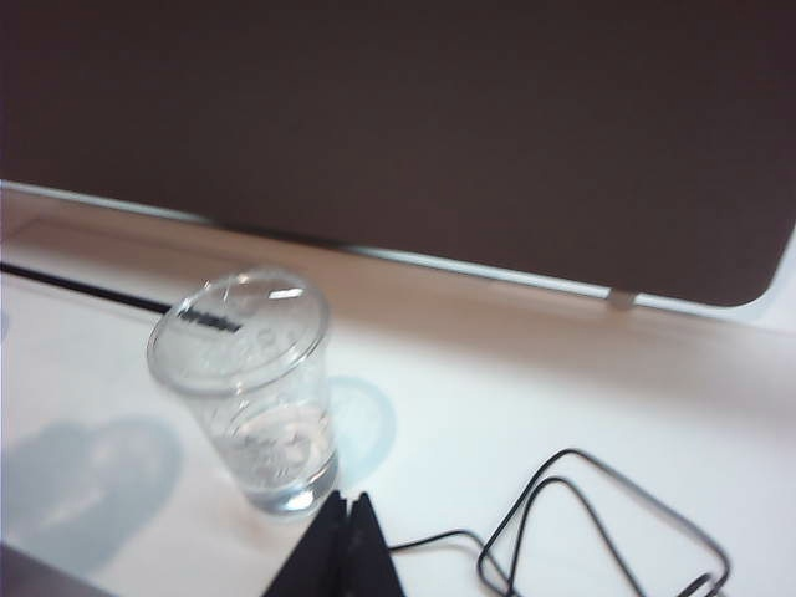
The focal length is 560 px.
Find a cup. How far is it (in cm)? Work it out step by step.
Location: (239, 348)
Endpoints: (207, 435), (324, 345)
Size in the image = √((324 − 207)² + (435 − 345)²) = 148 px
Actual size ≈ 7.9 cm
Distance = focal length × actual size / size in the image = 560 × 7.9 / 148 = 29.9 cm
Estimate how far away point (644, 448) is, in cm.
39.2
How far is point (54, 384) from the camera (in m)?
0.489
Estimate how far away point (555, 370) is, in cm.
45.1
